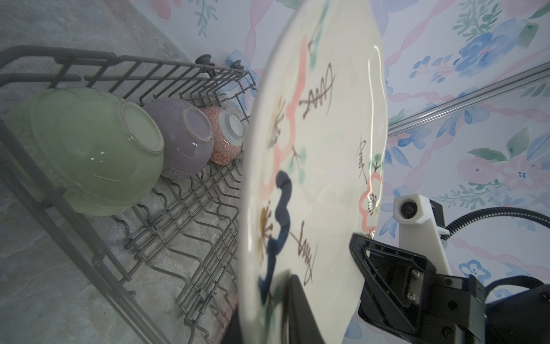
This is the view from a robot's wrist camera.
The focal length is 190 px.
The point at [470, 303] sits 155 millimetres from the camera.
The point at [148, 42] sits 337 millimetres from the camera.
The point at [79, 191] sits 144 millimetres from the camera.
